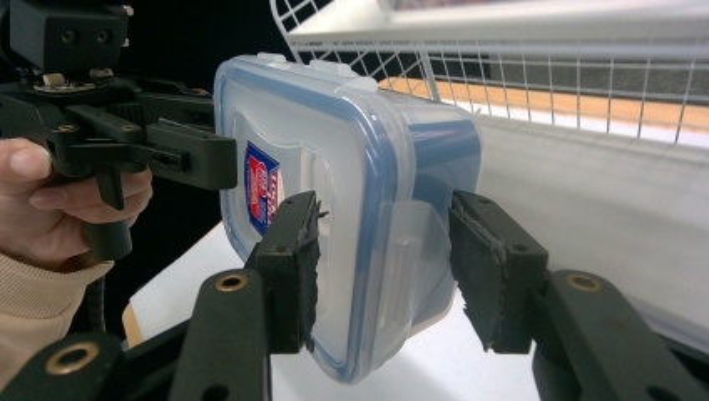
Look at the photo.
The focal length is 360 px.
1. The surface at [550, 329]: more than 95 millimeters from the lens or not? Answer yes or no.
No
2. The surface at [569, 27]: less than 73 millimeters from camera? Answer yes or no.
No
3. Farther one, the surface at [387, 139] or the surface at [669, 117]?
The surface at [669, 117]
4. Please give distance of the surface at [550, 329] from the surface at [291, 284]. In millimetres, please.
About 48 millimeters
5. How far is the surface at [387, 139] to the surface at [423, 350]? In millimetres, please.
About 251 millimeters
